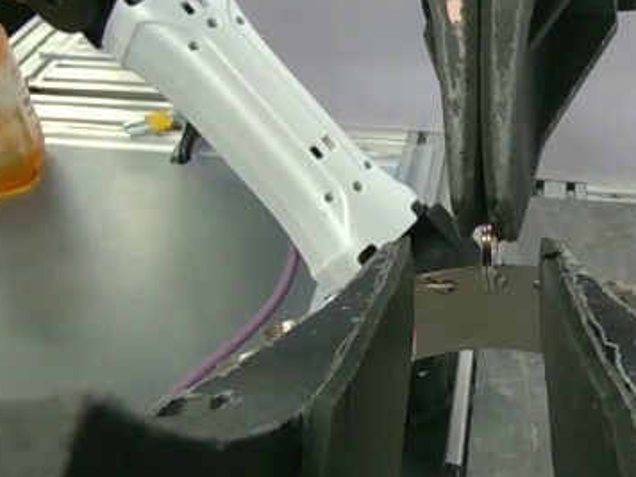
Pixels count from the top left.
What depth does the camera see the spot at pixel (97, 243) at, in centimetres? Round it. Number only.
69
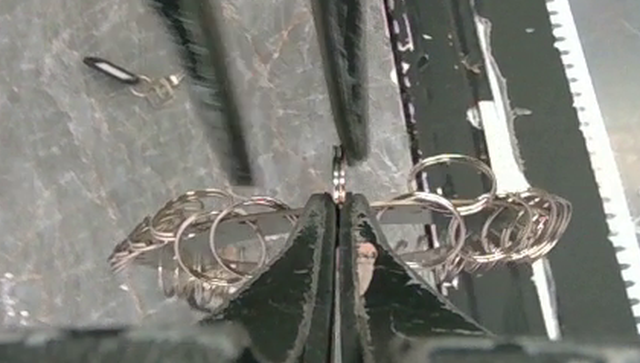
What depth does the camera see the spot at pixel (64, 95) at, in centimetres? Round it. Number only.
52
